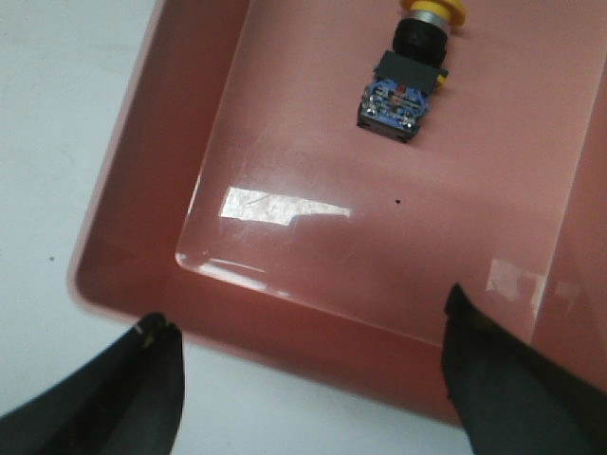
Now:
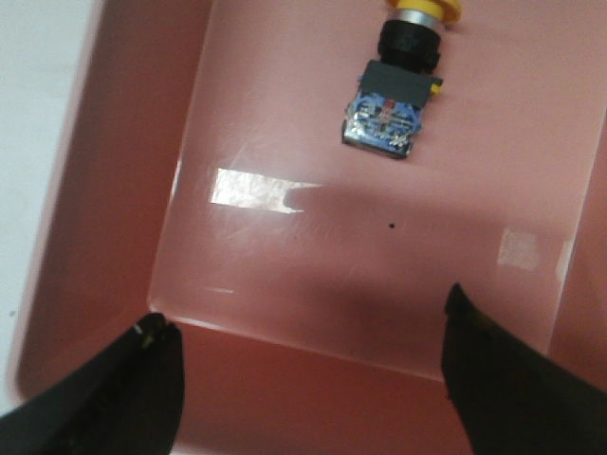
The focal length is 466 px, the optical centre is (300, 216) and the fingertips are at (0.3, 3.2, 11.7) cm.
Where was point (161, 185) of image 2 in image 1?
[194, 159]
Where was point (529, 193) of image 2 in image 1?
[522, 181]
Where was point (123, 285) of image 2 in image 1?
[155, 240]
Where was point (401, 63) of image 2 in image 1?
[412, 55]
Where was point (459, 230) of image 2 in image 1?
[459, 210]
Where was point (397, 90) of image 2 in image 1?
[408, 78]
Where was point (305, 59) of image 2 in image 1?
[328, 50]
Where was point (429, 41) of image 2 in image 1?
[437, 38]
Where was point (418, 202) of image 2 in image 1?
[423, 182]
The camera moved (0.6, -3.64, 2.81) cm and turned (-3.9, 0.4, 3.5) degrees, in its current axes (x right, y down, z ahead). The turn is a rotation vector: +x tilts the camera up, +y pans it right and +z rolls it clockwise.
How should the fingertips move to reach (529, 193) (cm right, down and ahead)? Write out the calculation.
Same point in image 1: (522, 181)
Lens distortion: small
With the camera's turn undone = (522, 181) rotated by (3.9, -0.4, -3.5) degrees = (516, 136)
Shift in y = 136 - 193 = -57 px
Pixels from centre = 136 - 216 = -80 px
Depth = (focal length * move down - pixels from centre * move ahead) / shift = (466 * (-3.64) - (-80) * 2.81) / (-57) = (-1696.24 - (-224.8)) / (-57) = -1471.44 / (-57) = 25.8 cm
Right of the camera = (x - centre x) * depth / focal length = (529 - 300) * 25.8 / 466 = 12.7 cm
Down from the camera = (y - centre y) * depth / focal length = (193 - 216) * 25.8 / 466 = -1.3 cm
From the fingertips = (right, down, depth) - fingertips = (12.7, -1.3, 25.8) - (0.3, 3.2, 11.7) = (12.4, -4.5, 14.1) cm
Between the fingers? no
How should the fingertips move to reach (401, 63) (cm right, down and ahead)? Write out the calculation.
Same point in image 1: (412, 55)
Lens distortion: small
With the camera's turn undone = (412, 55) rotated by (3.9, -0.4, -3.5) degrees = (400, 12)
Shift in y = 12 - 63 = -51 px
Pixels from centre = 12 - 216 = -204 px
Depth = (focal length * move down - pixels from centre * move ahead) / shift = (466 * (-3.64) - (-204) * 2.81) / (-51) = (-1696.24 - (-573.24)) / (-51) = -1123 / (-51) = 22.0 cm
Right of the camera = (x - centre x) * depth / focal length = (401 - 300) * 22.0 / 466 = 4.8 cm
Down from the camera = (y - centre y) * depth / focal length = (63 - 216) * 22.0 / 466 = -7.2 cm
From the fingertips = (right, down, depth) - fingertips = (4.8, -7.2, 22.0) - (0.3, 3.2, 11.7) = (4.5, -10.4, 10.3) cm
Between the fingers? no
